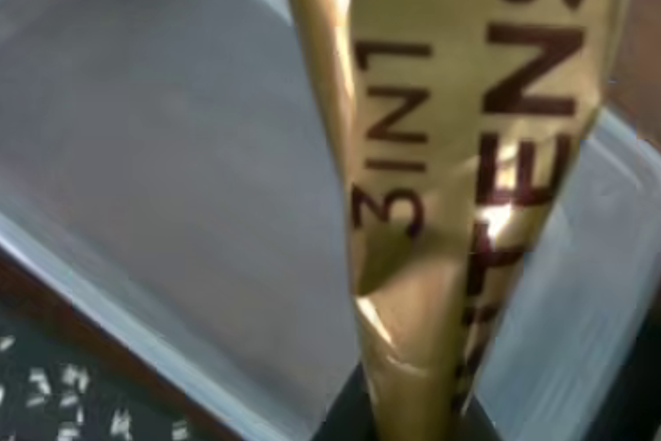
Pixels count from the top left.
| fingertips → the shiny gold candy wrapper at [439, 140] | 5 centimeters |
